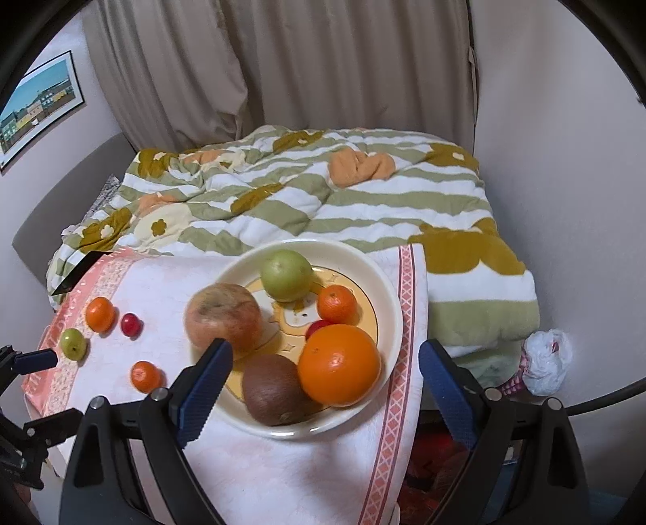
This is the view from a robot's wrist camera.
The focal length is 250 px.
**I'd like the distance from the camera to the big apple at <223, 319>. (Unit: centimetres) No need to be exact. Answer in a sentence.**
The big apple at <223, 319> lies at roughly 18cm from the camera.

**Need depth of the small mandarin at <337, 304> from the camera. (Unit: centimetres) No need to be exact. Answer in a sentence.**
The small mandarin at <337, 304> lies at roughly 21cm from the camera.

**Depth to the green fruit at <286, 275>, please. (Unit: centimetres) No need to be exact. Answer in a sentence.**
The camera sees the green fruit at <286, 275> at a depth of 23cm.

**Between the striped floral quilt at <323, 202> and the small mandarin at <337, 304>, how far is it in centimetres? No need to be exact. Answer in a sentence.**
Taking depth into account, the small mandarin at <337, 304> and the striped floral quilt at <323, 202> are 53cm apart.

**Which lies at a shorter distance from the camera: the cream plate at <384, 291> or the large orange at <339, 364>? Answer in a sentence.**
For the cream plate at <384, 291> versus the large orange at <339, 364>, closer to the camera is the large orange.

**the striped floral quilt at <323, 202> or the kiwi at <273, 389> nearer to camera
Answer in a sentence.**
Comparing the striped floral quilt at <323, 202> and the kiwi at <273, 389>, the smaller distance from the camera belongs to the kiwi.

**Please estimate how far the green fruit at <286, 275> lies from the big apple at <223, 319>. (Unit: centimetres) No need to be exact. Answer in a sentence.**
Going straight from the green fruit at <286, 275> to the big apple at <223, 319> covers 7cm.

